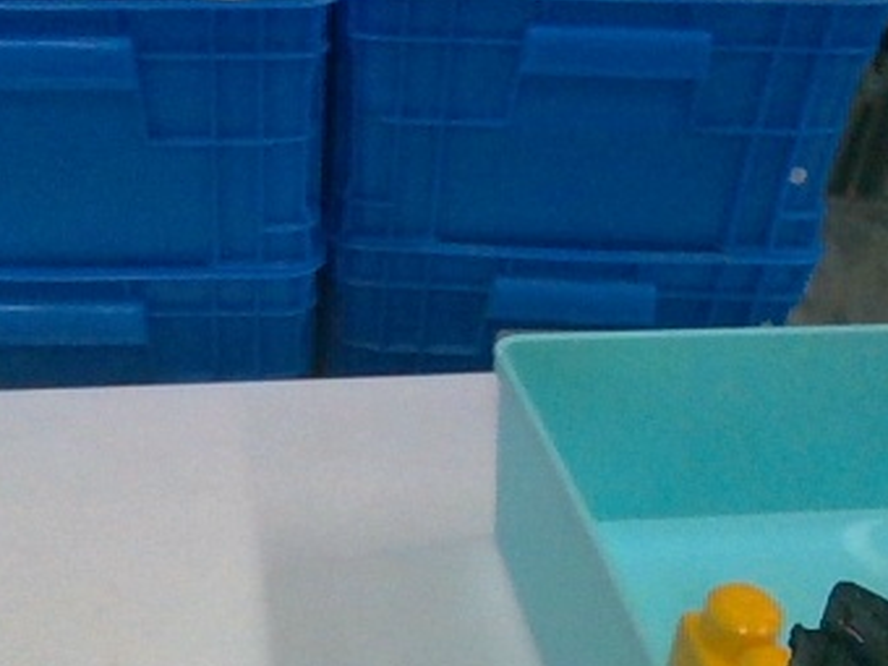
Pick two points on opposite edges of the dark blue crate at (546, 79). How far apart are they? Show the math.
Real size: about 30.3 cm
Edge pixels: (338, 75), (855, 87)
Size in the image = sqrt((855 - 338)^2 + (87 - 75)^2) = 517 px
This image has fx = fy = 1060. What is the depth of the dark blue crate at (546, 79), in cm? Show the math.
Depth = focal length * real size / size in the image = 1060 * 30.3 / 517 = 62.1 cm
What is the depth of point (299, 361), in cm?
67.0
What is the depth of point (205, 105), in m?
0.579
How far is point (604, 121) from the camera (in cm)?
62.4
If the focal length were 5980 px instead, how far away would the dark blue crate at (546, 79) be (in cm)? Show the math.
Depth = focal length * real size / size in the image = 5980 * 30.3 / 517 = 350.5 cm
